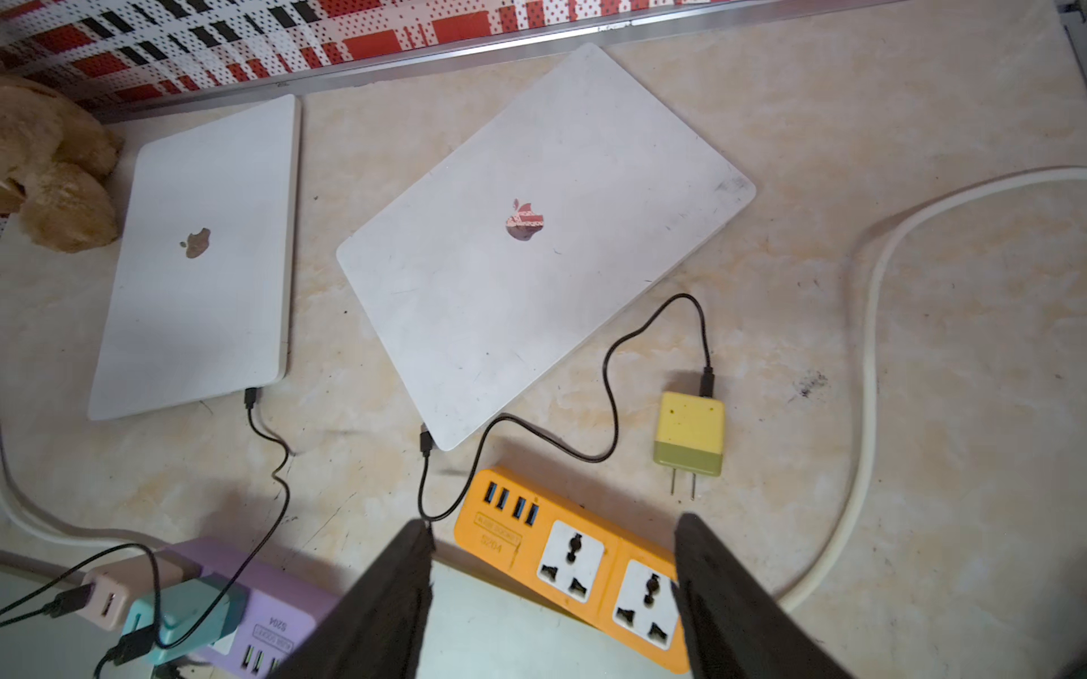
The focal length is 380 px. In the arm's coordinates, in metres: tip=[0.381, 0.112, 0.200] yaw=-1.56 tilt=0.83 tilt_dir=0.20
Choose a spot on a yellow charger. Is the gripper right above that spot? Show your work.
Yellow charger: at (691, 432)
Where the gripper would land: (602, 505)
Offset right in the image ≈ 0.060 m
Offset up in the image ≈ 0.043 m
Image right, in the arm's axes = (cos(yaw), sin(yaw)) = (cos(-1.56), sin(-1.56)) = (0.011, -1.000)
Image up, in the arm's axes = (-sin(yaw), cos(yaw)) = (1.000, 0.011)
Move = offset right × image right + offset up × image up = 0.060 × (0.011, -1.000) + 0.043 × (1.000, 0.011) = (0.044, -0.060) m
Goal = tip + move = (0.381, 0.112) + (0.044, -0.060) = (0.425, 0.052) m
Length of the move = √(0.044² + (-0.060)²) = 0.074 m
Lined up (within 0.02 m)? 0.074 ≥ 0.02, so no
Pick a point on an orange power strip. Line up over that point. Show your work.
Orange power strip: at (500, 532)
Where the gripper would land: (602, 505)
Offset right in the image ≈ -0.065 m
Offset up in the image ≈ -0.015 m
Image right, in the arm's axes = (cos(yaw), sin(yaw)) = (cos(-1.56), sin(-1.56)) = (0.011, -1.000)
Image up, in the arm's axes = (-sin(yaw), cos(yaw)) = (1.000, 0.011)
Move = offset right × image right + offset up × image up = -0.065 × (0.011, -1.000) + (-0.015) × (1.000, 0.011) = (-0.016, 0.065) m
Goal = tip + move = (0.381, 0.112) + (-0.016, 0.065) = (0.365, 0.177) m
Length of the move = √((-0.016)² + 0.065²) = 0.067 m
Lined up to begin with (within 0.02 m)? 0.067 ≥ 0.02, so no
